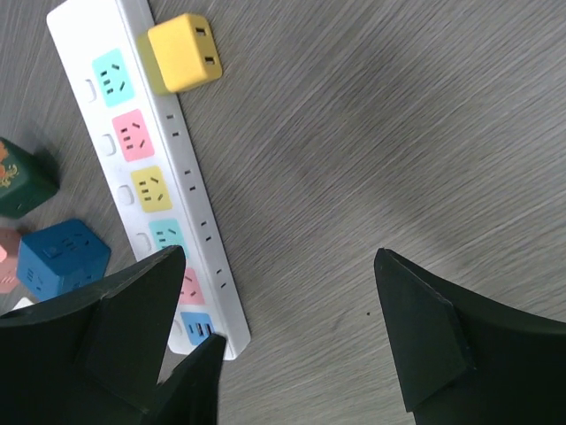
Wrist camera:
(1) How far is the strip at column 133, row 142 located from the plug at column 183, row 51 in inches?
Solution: It's about 3.1 inches.
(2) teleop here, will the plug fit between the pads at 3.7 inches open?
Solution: yes
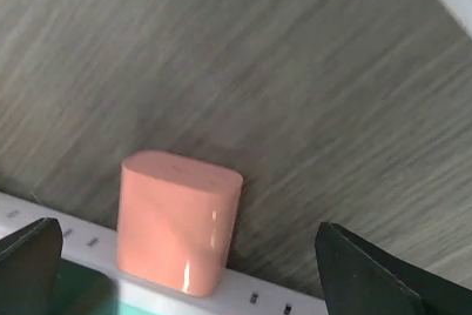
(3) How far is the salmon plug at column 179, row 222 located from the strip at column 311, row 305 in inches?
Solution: It's about 2.4 inches.
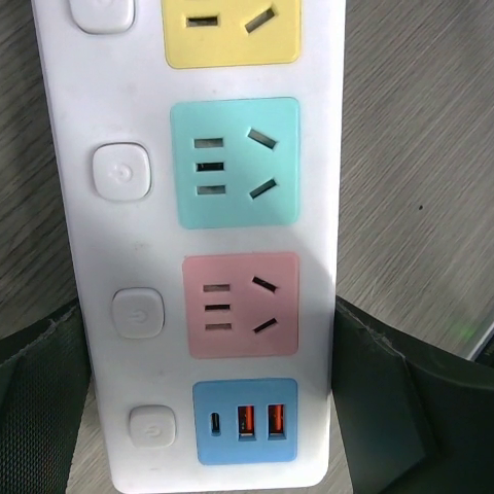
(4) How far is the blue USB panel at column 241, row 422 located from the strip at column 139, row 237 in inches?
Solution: It's about 2.7 inches.
